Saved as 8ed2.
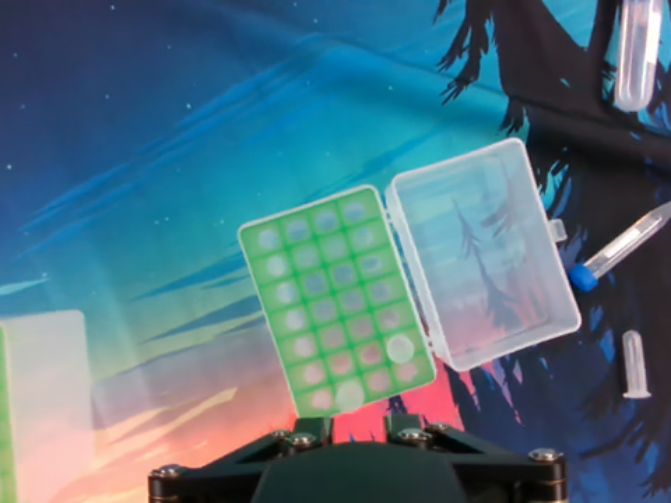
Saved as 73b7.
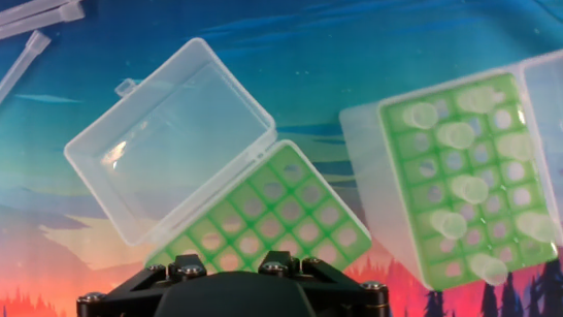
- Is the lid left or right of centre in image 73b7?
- left
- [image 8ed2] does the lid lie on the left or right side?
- right
